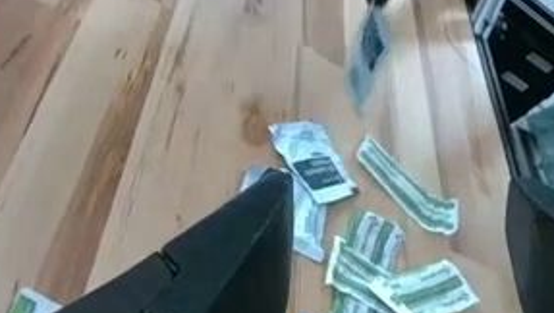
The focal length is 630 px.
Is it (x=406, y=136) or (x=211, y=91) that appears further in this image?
(x=406, y=136)

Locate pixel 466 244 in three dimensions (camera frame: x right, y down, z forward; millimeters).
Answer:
(130, 60, 425)

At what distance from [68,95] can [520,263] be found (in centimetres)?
25.0

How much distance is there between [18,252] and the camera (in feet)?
0.82

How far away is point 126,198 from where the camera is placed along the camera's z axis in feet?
0.95

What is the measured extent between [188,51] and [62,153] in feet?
0.37

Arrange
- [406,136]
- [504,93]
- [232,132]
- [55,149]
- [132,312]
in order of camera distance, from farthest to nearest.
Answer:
1. [504,93]
2. [406,136]
3. [232,132]
4. [55,149]
5. [132,312]

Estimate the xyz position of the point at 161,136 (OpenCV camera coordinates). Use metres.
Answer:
(-0.057, -0.011, 0.322)

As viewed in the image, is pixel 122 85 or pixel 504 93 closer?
pixel 122 85

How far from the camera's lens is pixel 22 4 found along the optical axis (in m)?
0.32

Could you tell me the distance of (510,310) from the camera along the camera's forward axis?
0.41 metres

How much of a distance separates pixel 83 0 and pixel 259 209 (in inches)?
11.20

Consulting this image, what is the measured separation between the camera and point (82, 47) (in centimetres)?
32.4

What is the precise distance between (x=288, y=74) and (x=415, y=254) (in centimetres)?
14.1

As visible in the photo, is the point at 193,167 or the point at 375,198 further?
the point at 375,198

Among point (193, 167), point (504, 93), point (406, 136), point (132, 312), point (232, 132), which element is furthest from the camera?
point (504, 93)

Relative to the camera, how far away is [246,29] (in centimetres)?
41.3

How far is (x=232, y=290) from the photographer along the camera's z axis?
0.07m

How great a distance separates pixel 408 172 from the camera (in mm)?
433

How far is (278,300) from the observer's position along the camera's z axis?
95 mm

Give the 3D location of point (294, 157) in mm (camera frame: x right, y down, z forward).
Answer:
(11, 0, 367)

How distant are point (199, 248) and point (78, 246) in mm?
199
